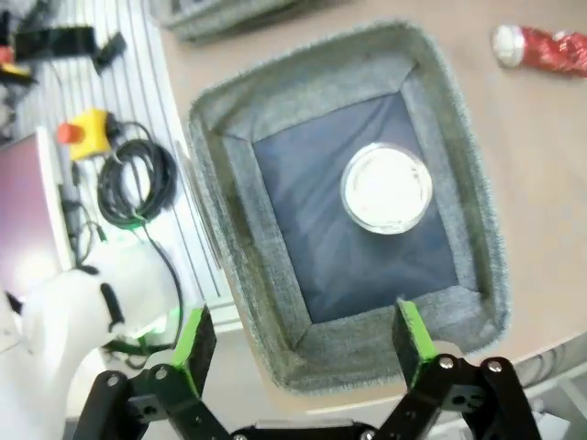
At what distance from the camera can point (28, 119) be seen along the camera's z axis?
0.573 metres

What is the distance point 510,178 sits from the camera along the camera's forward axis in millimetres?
295

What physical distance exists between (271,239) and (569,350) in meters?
1.571

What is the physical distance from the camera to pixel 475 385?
8.3 centimetres

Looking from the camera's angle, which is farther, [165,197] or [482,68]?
[165,197]

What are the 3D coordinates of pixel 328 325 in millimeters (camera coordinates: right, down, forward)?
(37, 104, 339)

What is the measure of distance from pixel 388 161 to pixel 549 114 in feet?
0.823

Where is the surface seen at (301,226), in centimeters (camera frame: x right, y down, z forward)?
(0.7, 0.0, 33.7)

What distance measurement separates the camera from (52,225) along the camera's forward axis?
52.2 centimetres

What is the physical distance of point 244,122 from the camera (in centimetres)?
32.6

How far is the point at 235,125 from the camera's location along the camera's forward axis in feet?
1.065

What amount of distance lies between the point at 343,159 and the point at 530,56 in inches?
8.88

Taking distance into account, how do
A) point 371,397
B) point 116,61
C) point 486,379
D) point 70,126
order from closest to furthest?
point 486,379
point 371,397
point 70,126
point 116,61

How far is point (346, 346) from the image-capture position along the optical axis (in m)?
0.327

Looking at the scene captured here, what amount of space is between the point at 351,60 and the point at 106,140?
438 mm

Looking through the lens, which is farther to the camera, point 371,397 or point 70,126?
point 70,126

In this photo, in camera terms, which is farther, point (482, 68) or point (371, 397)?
point (371, 397)

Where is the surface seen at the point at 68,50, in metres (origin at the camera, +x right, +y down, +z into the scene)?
(-0.387, -0.302, 0.419)

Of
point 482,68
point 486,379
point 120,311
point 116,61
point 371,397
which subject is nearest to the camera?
point 486,379

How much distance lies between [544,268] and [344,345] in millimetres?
243

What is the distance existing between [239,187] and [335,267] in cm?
12.7

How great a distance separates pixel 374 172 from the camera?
20.0cm

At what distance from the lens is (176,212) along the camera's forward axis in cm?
52.1
